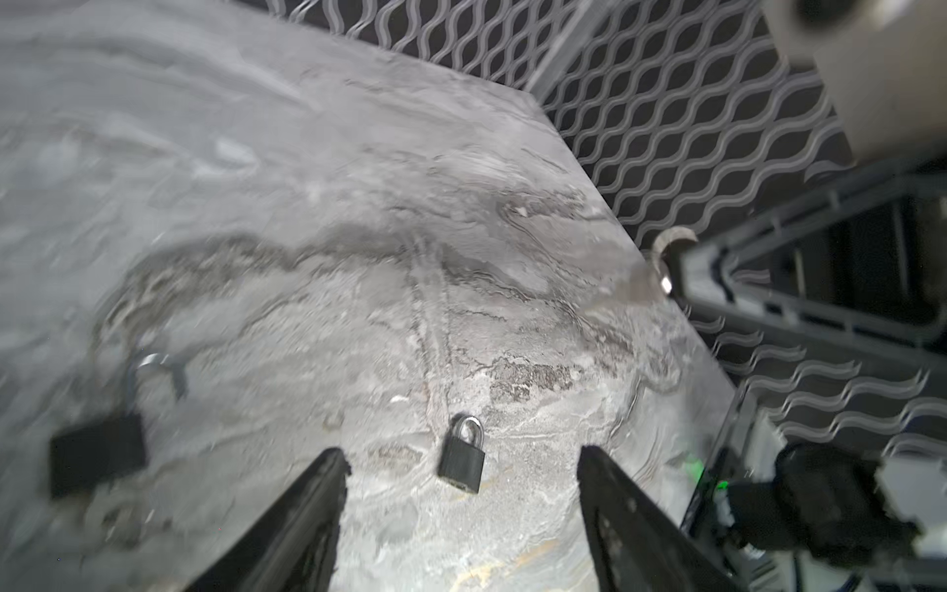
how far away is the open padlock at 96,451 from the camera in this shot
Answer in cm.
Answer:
16.1 centimetres
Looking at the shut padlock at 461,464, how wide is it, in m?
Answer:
0.035 metres
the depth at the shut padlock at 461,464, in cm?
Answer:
25.0 centimetres
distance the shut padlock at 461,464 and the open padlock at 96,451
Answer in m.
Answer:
0.204 metres
